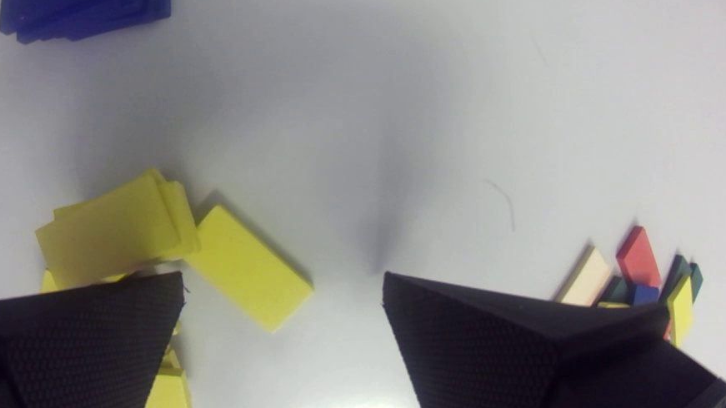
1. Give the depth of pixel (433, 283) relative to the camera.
Close to 9.4 cm.
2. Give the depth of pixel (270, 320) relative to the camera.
Close to 11.7 cm.
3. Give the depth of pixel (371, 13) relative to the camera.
Close to 12.2 cm.
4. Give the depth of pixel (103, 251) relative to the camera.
Close to 8.5 cm.
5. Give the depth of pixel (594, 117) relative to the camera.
Close to 14.4 cm.
